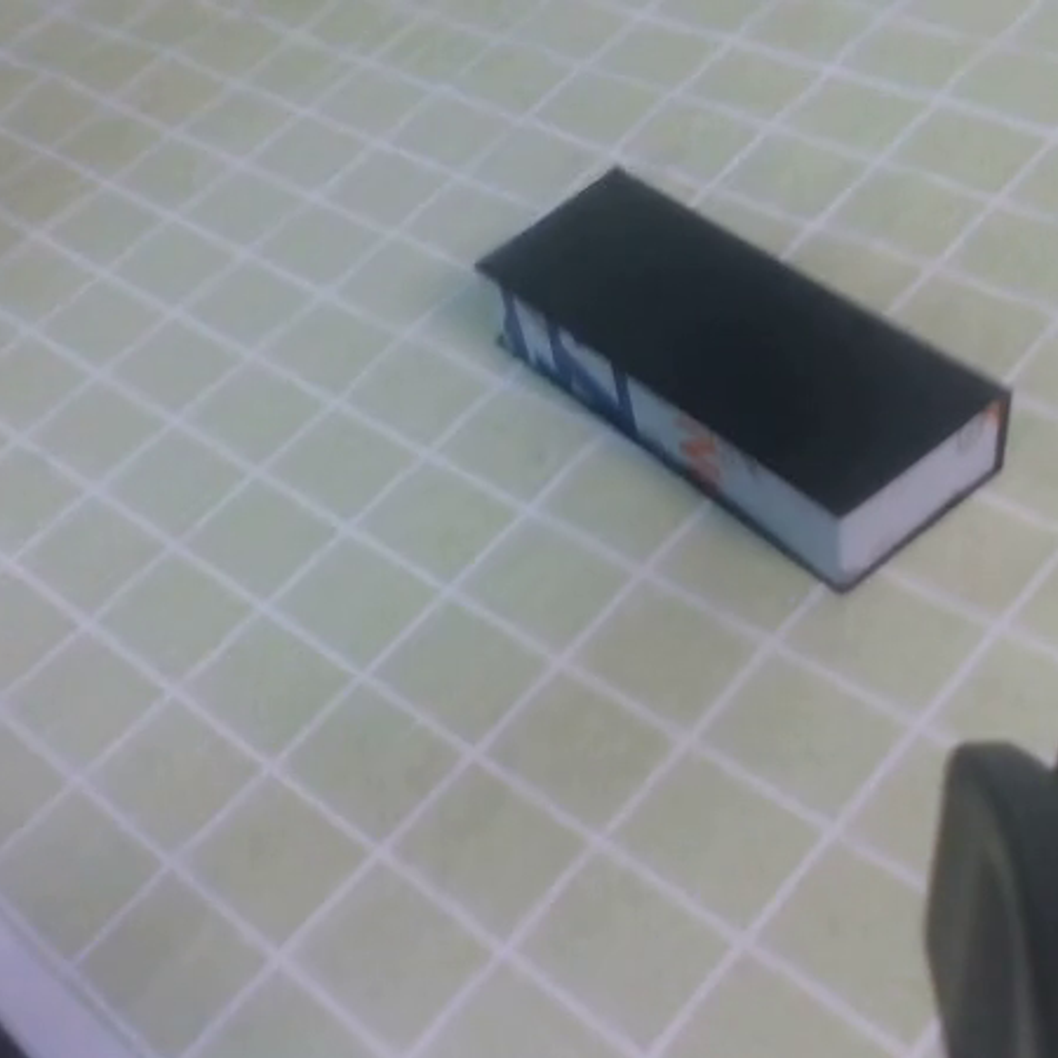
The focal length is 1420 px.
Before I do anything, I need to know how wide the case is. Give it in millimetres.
Roughly 74 millimeters
